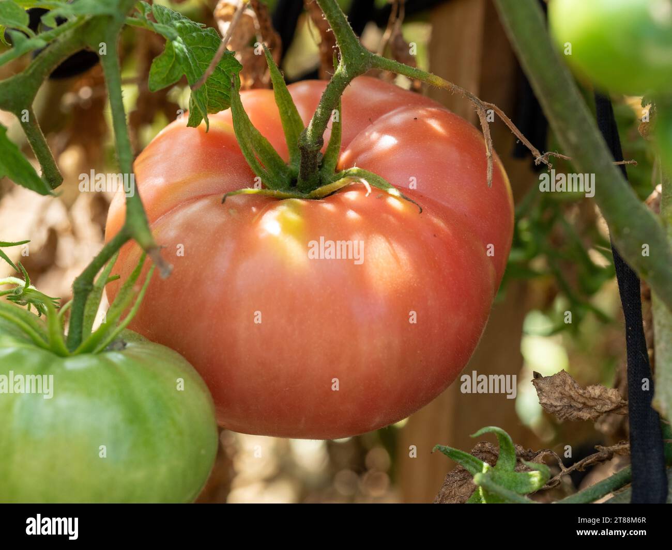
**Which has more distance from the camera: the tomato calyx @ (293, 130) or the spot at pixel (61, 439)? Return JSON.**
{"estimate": "tomato calyx @ (293, 130)"}

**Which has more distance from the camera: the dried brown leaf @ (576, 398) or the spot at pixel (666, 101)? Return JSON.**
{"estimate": "dried brown leaf @ (576, 398)"}

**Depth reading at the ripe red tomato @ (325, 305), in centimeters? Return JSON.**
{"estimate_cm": 28.2}

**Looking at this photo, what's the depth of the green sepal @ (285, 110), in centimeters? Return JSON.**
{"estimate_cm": 31.1}

